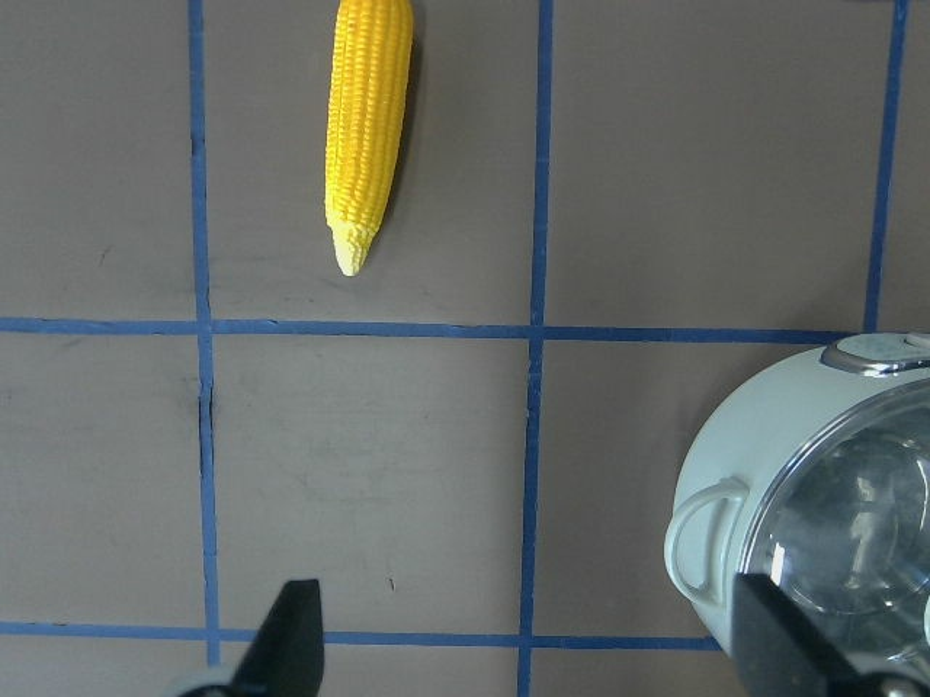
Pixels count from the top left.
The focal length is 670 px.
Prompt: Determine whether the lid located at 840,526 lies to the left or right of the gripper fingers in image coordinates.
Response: Right.

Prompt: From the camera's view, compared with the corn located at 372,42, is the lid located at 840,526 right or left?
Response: Right.

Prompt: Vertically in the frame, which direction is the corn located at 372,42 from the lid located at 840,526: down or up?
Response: Up.

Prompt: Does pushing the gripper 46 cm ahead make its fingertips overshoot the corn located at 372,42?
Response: Yes.

